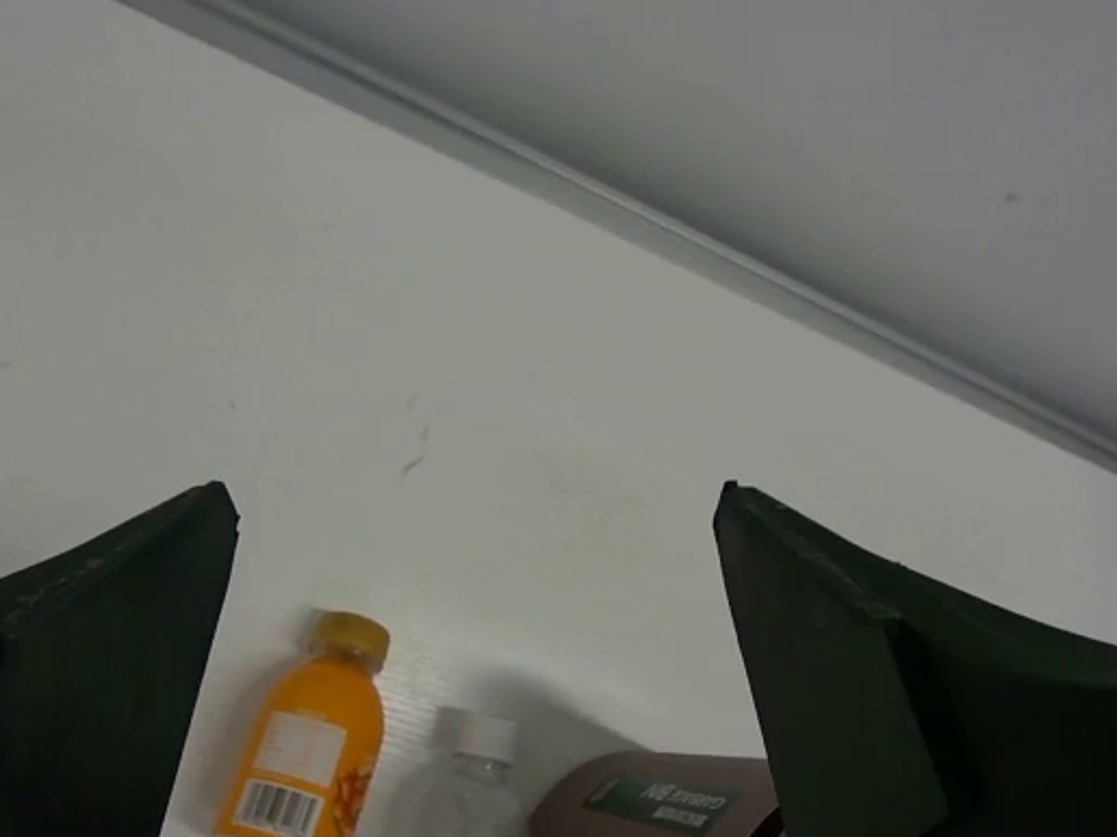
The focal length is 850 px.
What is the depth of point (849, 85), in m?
0.526
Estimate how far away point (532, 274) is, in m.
0.582
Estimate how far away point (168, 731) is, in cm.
12.1
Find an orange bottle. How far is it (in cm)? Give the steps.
Location: (293, 807)
Edge pixels: (259, 718), (376, 758)
Size in pixels = sqrt((376 - 259)^2 + (758 - 718)^2) = 124 px
Actual size ≈ 5.9 cm
Depth = focal length * actual size / size in pixels = 850 * 5.9 / 124 = 40.4 cm
